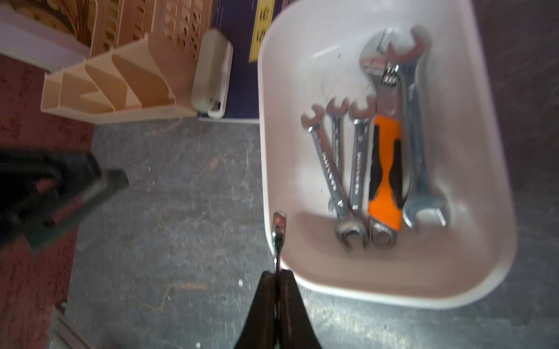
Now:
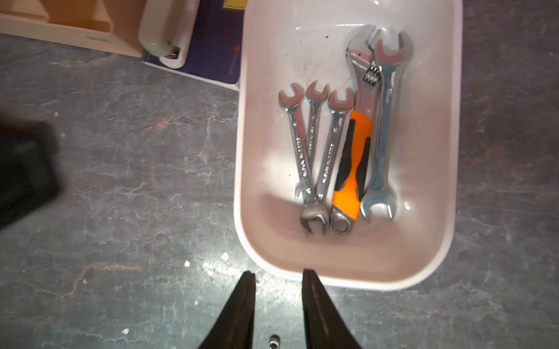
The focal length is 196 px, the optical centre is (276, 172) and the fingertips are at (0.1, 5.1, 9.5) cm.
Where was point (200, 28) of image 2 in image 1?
[233, 81]
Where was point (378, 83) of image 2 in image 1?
[398, 83]
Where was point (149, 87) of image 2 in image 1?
[203, 137]
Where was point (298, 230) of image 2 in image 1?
[337, 246]
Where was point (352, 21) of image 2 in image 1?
[361, 34]
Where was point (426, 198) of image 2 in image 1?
[480, 197]
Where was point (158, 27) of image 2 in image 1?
[203, 90]
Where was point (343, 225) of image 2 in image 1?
[386, 238]
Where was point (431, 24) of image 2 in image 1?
[439, 13]
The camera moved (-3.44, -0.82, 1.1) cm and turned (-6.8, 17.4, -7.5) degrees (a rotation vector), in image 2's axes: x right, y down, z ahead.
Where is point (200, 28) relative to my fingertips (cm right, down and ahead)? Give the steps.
Match in image 1: (233, 81)
Lens distortion: small
Without the rotation = (233, 81) rotated by (6.8, -17.4, 7.5) degrees = (175, 27)
Disparity in x = 175 - 200 = -25 px
Pixels from centre = 175 - 276 = -101 px
Depth = (focal length × move right - pixels from centre × move ahead) / disparity = (196 × (-3.44) - (-101) × 1.1) / (-25) = (-674.24 - (-111.1)) / (-25) = -563.14 / (-25) = 22.5 cm
Right of the camera ≈ -8.7 cm
Down from the camera ≈ -15.5 cm
Offset = (right, down, depth) - fingertips = (-8.7, -15.5, 22.5) - (0.1, 5.1, 9.5) = (-8.8, -20.6, 13.0) cm
Between the fingers? no
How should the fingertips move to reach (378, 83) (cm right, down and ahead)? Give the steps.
Match in image 1: (398, 83)
Lens distortion: small
Without the rotation = (398, 83) rotated by (6.8, -17.4, 7.5) degrees = (341, 80)
Disparity in x = 341 - 378 = -37 px
Pixels from centre = 341 - 276 = 65 px
Depth = (focal length × move right - pixels from centre × move ahead) / disparity = (196 × (-3.44) - 65 × 1.1) / (-37) = (-674.24 - 71.5) / (-37) = -745.74 / (-37) = 20.2 cm
Right of the camera ≈ 10.5 cm
Down from the camera ≈ -8.6 cm
Offset = (right, down, depth) - fingertips = (10.5, -8.6, 20.2) - (0.1, 5.1, 9.5) = (10.4, -13.7, 10.7) cm
Between the fingers? no
